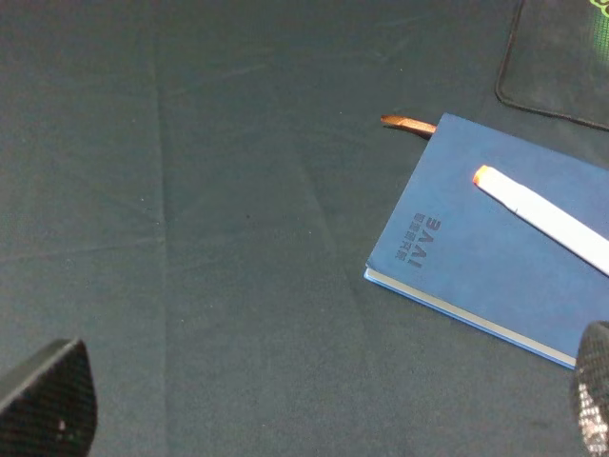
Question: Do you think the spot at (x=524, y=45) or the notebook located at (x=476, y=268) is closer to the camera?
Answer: the notebook located at (x=476, y=268)

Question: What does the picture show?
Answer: A blue notebook with a brown ribbon and a white, orange-tipped pen on it rests on a dark cloth, with gripper fingers at the lower edges and part of a black mat at the top right.

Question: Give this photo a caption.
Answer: A blue notebook with a white pen on top lies on a dark cloth.

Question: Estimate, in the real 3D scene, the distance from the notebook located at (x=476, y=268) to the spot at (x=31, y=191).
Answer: roughly 321 millimeters

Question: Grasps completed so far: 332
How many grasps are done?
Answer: 332 grasps

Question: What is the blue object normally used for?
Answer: Writing notes

